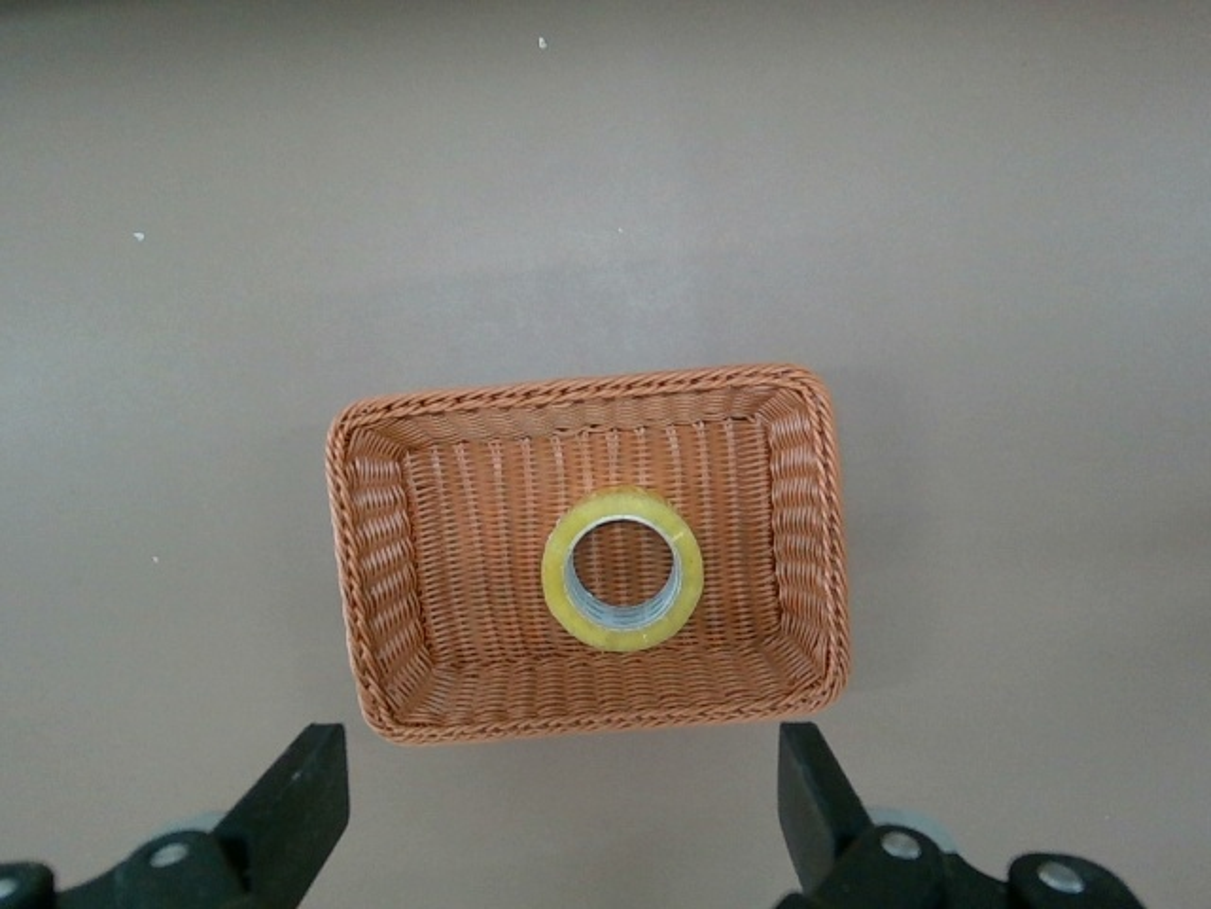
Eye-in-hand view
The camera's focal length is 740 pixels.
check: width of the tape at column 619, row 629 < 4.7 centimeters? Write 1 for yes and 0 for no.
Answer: 0
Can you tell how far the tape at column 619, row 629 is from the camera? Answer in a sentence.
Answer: The camera is 51.4 centimeters from the tape at column 619, row 629.
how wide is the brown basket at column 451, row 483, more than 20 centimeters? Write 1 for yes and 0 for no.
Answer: 1
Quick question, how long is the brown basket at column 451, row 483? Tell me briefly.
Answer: Best guess, 34.2 centimeters.
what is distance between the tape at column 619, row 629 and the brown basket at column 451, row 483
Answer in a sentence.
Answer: I get 16.7 centimeters.
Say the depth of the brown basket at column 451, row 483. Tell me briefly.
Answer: Looks like 55.5 centimeters.
